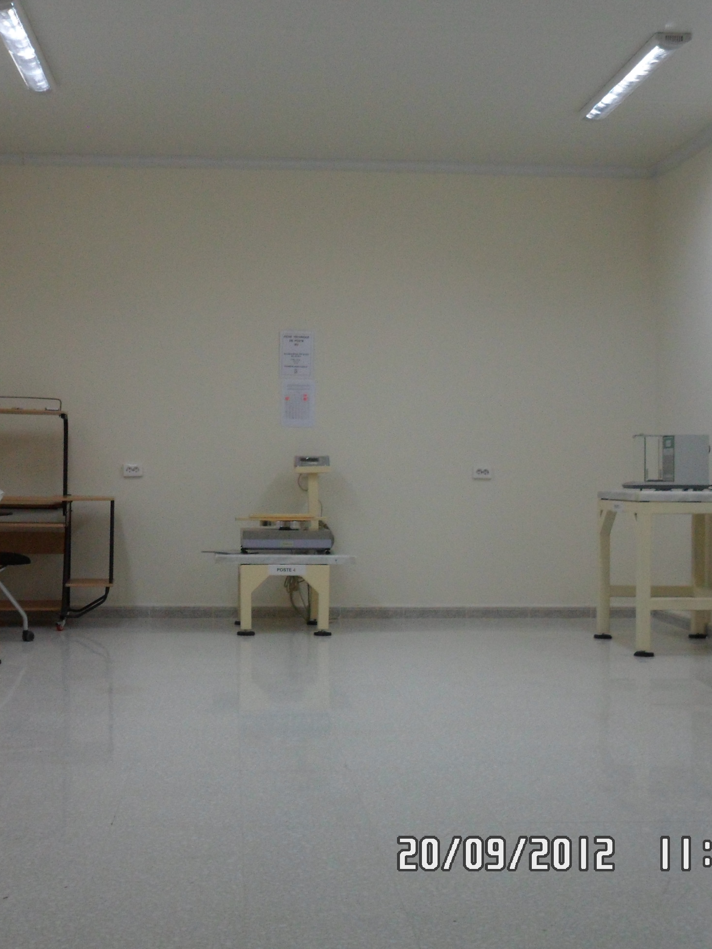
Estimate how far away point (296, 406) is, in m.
8.322
